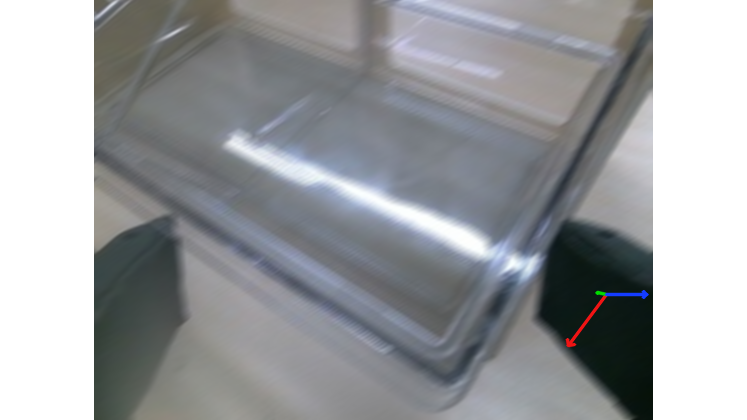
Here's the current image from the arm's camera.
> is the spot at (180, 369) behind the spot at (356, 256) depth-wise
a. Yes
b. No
b
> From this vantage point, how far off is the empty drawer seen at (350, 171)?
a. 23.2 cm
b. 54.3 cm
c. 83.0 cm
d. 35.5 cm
a
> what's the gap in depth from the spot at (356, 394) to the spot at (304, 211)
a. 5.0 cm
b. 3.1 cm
a
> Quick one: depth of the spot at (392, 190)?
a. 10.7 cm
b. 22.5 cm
b
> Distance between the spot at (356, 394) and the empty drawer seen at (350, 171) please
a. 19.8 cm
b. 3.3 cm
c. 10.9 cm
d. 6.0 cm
c
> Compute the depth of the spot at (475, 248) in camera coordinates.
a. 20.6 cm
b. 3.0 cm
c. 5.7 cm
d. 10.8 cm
a
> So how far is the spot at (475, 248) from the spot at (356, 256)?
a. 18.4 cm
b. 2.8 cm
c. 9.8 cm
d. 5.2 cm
d
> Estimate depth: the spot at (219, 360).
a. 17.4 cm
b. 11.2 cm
a
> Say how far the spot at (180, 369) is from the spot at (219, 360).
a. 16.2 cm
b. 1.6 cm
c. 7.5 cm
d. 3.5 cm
b
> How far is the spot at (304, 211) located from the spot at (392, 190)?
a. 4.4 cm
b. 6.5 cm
a
